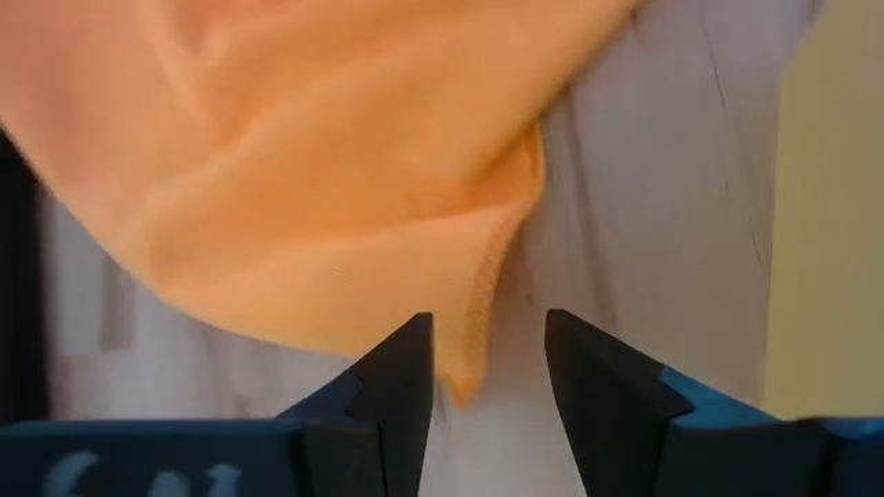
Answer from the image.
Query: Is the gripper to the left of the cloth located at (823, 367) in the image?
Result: Yes
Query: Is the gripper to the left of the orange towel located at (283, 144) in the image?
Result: No
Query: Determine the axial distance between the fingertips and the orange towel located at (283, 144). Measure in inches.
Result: ~3.0 inches
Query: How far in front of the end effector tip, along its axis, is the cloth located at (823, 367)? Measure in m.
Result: ~0.018 metres
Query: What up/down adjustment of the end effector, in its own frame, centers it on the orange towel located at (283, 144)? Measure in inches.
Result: Up 1.4 inches
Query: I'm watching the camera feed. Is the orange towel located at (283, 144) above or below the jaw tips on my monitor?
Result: Above
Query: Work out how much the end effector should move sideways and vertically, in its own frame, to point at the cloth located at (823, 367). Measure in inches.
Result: Right 4.1 inches; down 0.9 inches
